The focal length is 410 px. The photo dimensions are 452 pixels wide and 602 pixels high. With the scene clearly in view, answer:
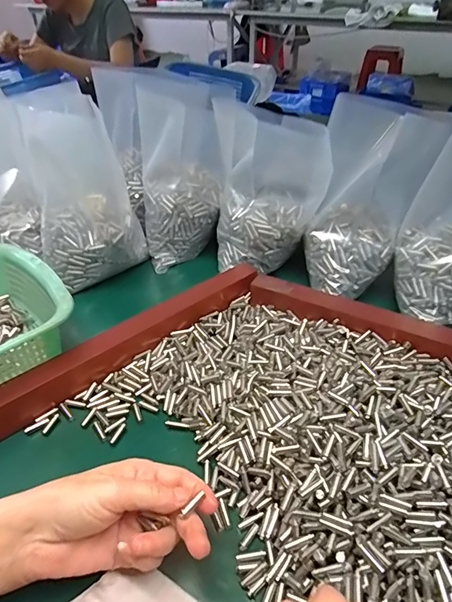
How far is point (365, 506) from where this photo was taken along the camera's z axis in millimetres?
287

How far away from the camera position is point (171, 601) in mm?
267

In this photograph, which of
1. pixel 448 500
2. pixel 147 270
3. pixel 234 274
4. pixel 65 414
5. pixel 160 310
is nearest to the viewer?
pixel 448 500

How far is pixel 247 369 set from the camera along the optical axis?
400 mm

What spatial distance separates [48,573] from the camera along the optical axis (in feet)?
0.824

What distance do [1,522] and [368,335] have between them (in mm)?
353

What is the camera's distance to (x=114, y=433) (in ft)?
1.204

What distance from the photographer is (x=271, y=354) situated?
40.8 cm

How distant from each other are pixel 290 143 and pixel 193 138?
153 millimetres

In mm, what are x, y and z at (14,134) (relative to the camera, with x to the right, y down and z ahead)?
(-278, -220, 541)

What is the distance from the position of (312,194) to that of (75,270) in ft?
1.008

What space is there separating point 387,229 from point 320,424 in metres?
0.272

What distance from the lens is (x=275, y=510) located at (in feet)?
0.991

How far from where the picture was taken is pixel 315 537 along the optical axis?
0.910 feet

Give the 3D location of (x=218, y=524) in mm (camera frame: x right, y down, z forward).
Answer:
(-5, 163, 300)

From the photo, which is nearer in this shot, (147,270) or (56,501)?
(56,501)

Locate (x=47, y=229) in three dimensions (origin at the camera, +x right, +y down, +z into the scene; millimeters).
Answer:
(-221, -89, 509)

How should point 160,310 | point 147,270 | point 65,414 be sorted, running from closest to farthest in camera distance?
point 65,414 < point 160,310 < point 147,270

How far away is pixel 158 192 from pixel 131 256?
0.309 feet

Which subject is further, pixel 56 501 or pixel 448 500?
pixel 448 500

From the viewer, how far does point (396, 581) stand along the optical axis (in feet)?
0.836

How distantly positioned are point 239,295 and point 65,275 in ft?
0.726
